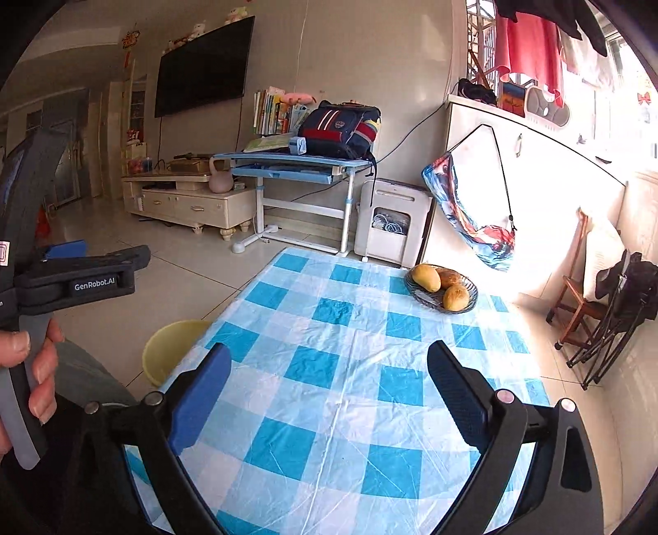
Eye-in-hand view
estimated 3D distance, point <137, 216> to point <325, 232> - 193.7 centimetres
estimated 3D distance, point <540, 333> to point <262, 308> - 139.8 centimetres
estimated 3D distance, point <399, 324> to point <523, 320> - 119.5 centimetres
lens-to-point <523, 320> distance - 107.0 centimetres
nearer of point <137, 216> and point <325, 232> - point <325, 232>
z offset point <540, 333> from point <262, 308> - 60.8 centimetres
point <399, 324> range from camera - 36.9 centimetres
